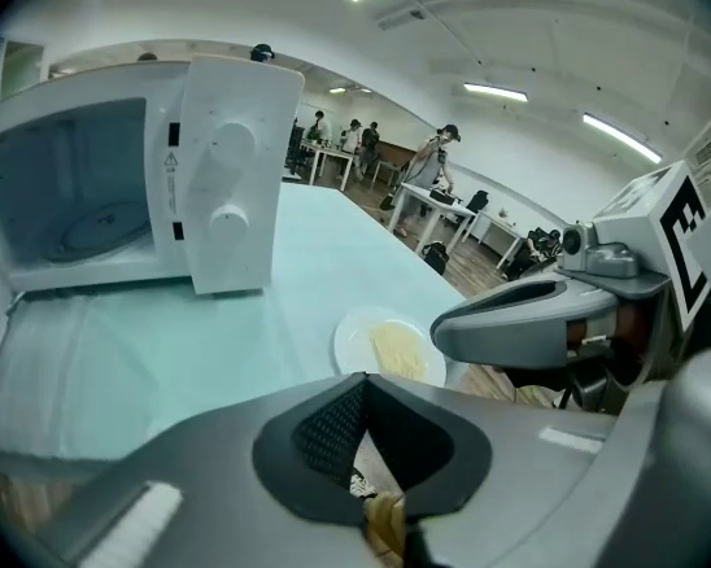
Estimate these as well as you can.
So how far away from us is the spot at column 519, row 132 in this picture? Maybe 2.803 m.
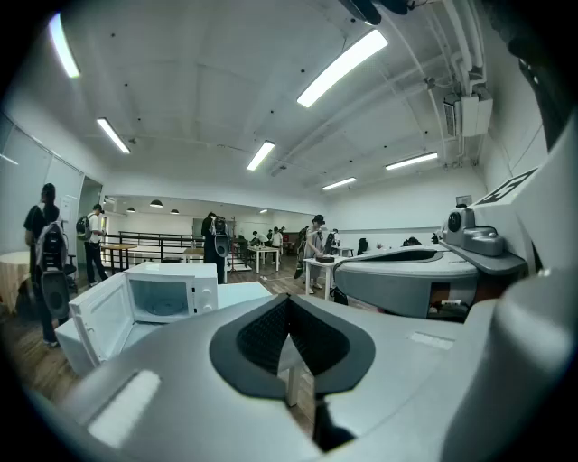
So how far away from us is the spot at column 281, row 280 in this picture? Maybe 3.537 m.
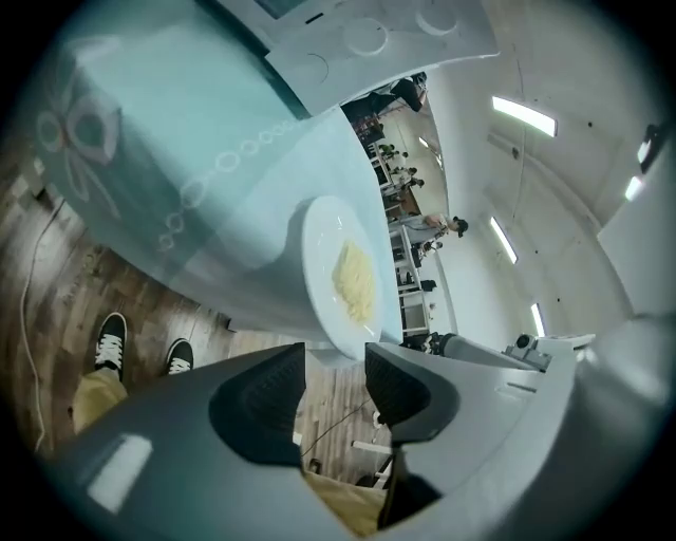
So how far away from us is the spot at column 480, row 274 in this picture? Maybe 3.766 m.
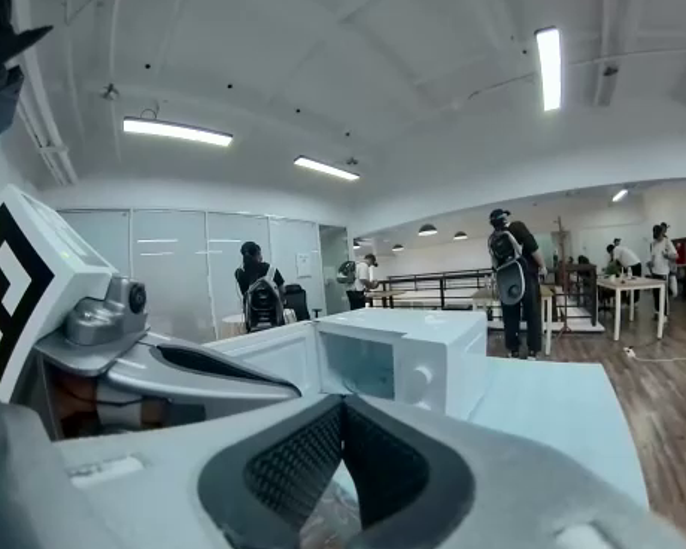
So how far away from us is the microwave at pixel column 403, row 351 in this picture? Maybe 0.414 m.
